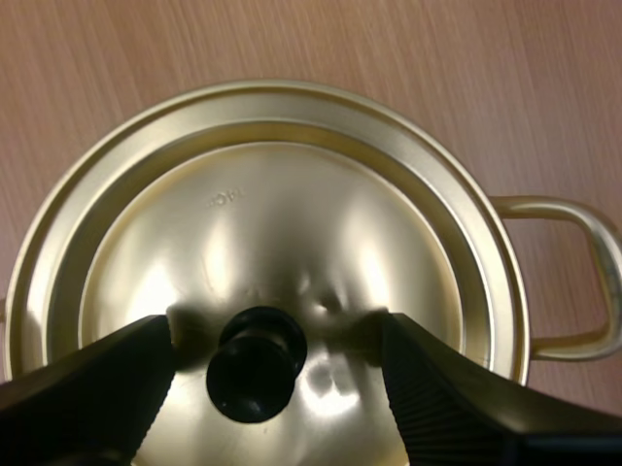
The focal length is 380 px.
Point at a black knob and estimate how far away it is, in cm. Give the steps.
Location: (258, 361)
Edge pixels: (218, 349), (295, 380)
Apparent size = √((295 − 218)² + (380 − 349)²) = 83 px
Actual size ≈ 2.2 cm
Distance = focal length × actual size / apparent size = 380 × 2.2 / 83 = 10.1 cm
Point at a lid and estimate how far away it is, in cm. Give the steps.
Location: (294, 198)
Edge pixels: (14, 273), (517, 273)
Apparent size = 517 − 14 = 503 px
Actual size ≈ 16.7 cm
Distance = focal length × actual size / apparent size = 380 × 16.7 / 503 = 12.6 cm
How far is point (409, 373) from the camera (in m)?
0.093
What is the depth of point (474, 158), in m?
0.195
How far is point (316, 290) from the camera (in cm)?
13.2
